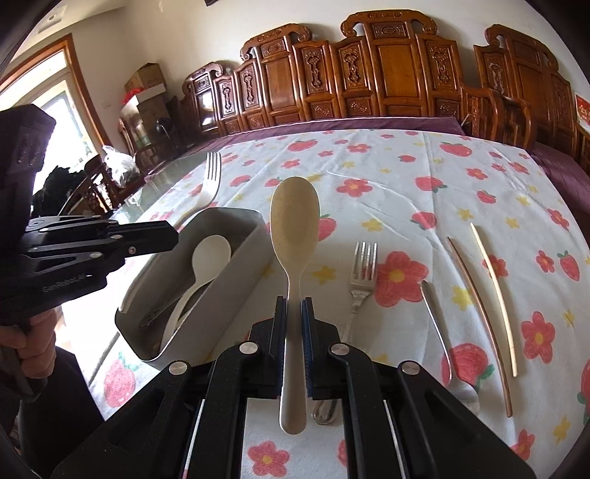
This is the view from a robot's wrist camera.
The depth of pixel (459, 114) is 75.0 centimetres.
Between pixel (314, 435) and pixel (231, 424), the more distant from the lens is pixel (314, 435).
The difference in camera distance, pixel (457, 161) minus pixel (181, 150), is -130.4 centimetres.
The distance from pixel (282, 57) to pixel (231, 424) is 154.2 centimetres.
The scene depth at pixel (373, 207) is 29.8 centimetres.
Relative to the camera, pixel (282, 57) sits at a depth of 100.9 centimetres.
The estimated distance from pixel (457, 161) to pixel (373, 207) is 23.9 centimetres.
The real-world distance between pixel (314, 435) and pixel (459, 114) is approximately 130.1 centimetres.
